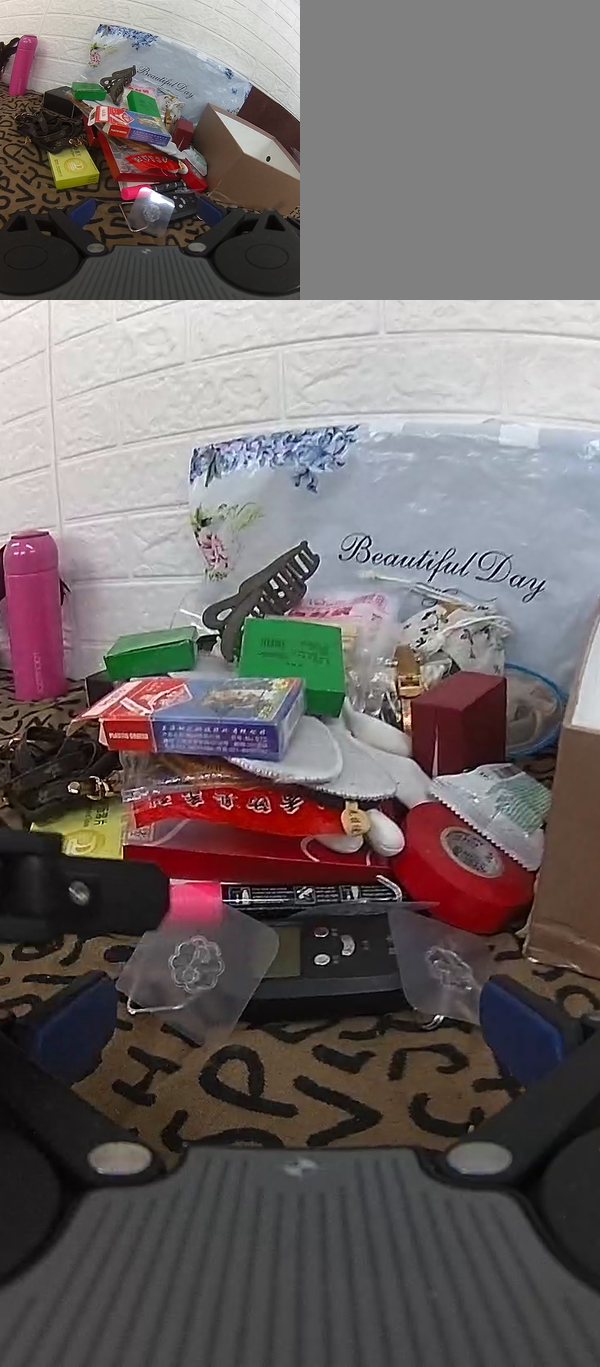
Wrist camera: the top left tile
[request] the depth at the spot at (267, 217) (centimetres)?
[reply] 7.3 centimetres.
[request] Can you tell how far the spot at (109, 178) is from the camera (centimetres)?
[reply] 25.8 centimetres.
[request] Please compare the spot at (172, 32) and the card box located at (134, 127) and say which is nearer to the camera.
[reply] The card box located at (134, 127).
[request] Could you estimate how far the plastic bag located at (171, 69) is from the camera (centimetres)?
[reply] 42.2 centimetres.
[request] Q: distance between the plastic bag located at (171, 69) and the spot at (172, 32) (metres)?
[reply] 0.111 metres.
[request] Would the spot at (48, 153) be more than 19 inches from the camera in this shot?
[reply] Nope.
